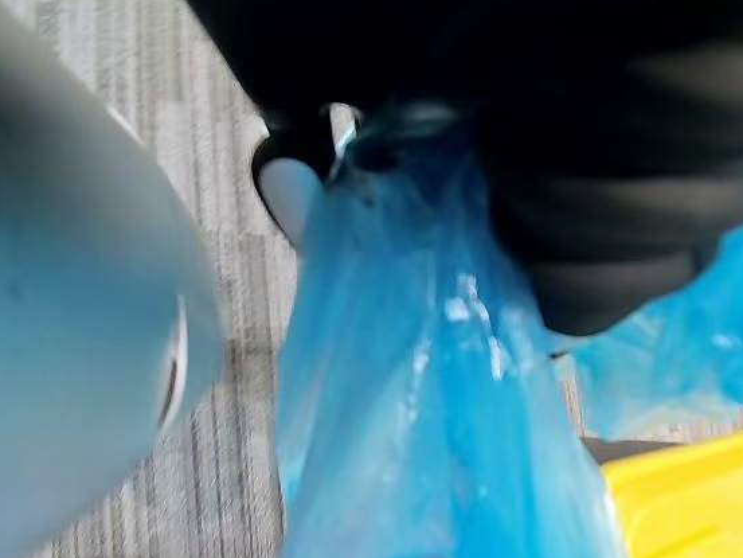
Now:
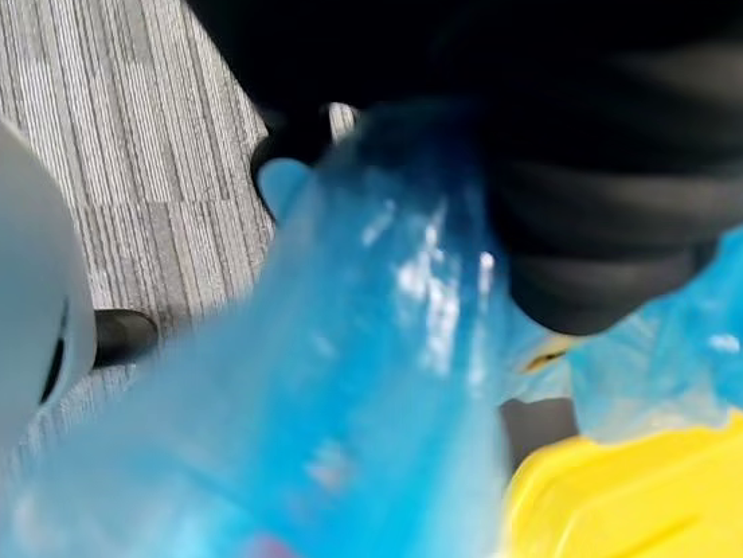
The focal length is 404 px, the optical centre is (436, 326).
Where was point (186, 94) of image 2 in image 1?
hidden
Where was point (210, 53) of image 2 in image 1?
hidden
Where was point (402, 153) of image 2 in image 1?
on the gripper
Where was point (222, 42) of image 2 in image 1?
on the gripper
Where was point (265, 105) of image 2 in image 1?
on the gripper
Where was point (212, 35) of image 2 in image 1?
on the gripper
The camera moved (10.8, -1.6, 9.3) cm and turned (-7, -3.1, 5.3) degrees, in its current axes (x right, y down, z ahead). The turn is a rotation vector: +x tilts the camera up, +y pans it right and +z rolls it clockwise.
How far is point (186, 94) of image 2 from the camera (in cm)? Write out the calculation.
Match in image 1: hidden, so can't triangulate
Depth ≈ 55.0 cm
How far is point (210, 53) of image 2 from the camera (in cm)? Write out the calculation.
Match in image 1: hidden, so can't triangulate
Depth ≈ 56.8 cm
